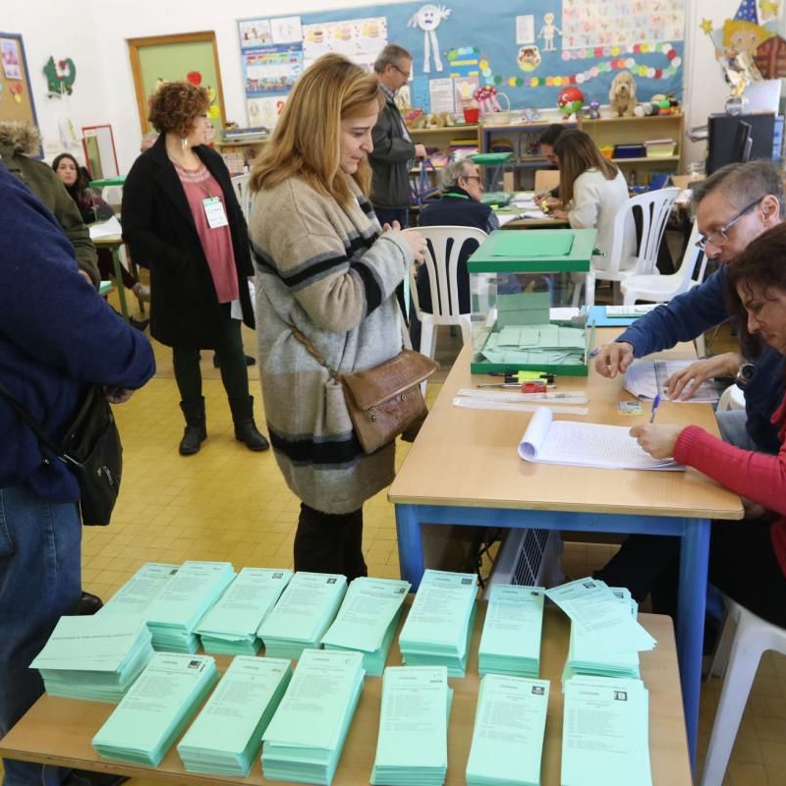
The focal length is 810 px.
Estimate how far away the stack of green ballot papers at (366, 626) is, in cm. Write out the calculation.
Edges: (398, 580), (367, 675)
Actual size: about 16.6 cm
Apparent size = sqrt((398 - 367)^2 + (675 - 580)^2) = 100 px
Distance = focal length * actual size / apparent size = 810 * 16.6 / 100 = 134.5 cm
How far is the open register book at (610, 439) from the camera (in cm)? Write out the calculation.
Edges: (517, 451), (682, 467)
Actual size: about 32.7 cm
Apparent size = sqrt((682 - 517)^2 + (467 - 451)^2) = 166 px
Distance = focal length * actual size / apparent size = 810 * 32.7 / 166 = 159.6 cm
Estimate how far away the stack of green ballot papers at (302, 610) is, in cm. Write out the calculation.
Edges: (328, 574), (276, 657)
Actual size: about 16.7 cm
Apparent size = sqrt((328 - 276)^2 + (657 - 574)^2) = 98 px
Distance = focal length * actual size / apparent size = 810 * 16.7 / 98 = 138.0 cm
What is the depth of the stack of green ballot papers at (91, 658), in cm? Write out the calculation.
Edges: (36, 657), (150, 657)
Actual size: about 18.4 cm
Apparent size = 150 - 36 = 114 px
Distance = focal length * actual size / apparent size = 810 * 18.4 / 114 = 130.7 cm
